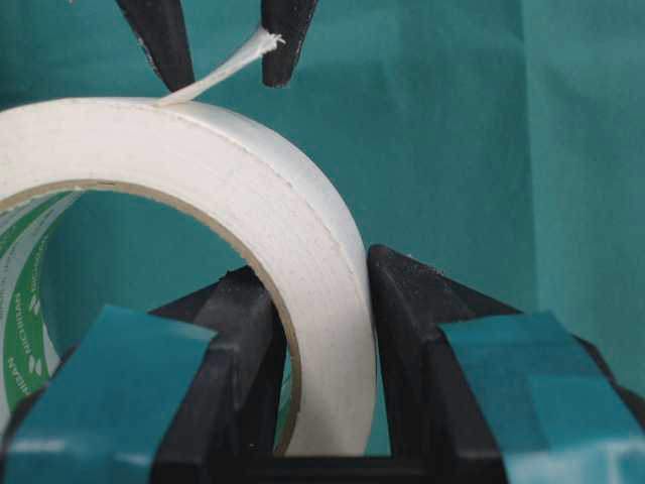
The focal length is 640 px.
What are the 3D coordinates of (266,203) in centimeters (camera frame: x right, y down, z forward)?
(-0.8, -0.6, 11.5)

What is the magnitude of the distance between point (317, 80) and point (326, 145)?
0.108ft

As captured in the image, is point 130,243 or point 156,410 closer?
point 156,410

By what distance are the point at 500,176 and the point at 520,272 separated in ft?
0.159

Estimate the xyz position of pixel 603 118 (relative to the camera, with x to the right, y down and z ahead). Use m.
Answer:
(0.142, -0.058, 0.310)

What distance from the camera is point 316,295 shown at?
119 millimetres

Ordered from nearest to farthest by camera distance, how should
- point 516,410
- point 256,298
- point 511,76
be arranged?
point 516,410
point 256,298
point 511,76

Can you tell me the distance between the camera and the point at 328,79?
31.8cm

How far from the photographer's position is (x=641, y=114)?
12.18 inches

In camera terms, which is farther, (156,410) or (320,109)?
(320,109)

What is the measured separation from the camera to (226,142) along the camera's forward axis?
4.43 inches

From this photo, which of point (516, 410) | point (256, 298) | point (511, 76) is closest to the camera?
point (516, 410)

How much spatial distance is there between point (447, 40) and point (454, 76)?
17 mm

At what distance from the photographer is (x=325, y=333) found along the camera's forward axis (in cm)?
12.1

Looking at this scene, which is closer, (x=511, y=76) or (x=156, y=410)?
(x=156, y=410)

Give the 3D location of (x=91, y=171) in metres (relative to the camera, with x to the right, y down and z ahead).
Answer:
(-0.039, -0.012, 0.114)

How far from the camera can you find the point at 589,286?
315 mm

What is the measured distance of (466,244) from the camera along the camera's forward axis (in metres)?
0.317

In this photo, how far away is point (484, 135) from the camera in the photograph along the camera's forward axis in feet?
1.032

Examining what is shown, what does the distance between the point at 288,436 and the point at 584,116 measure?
25.0 cm

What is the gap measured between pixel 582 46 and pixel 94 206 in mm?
252

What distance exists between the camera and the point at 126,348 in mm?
82

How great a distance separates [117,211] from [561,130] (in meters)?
0.223
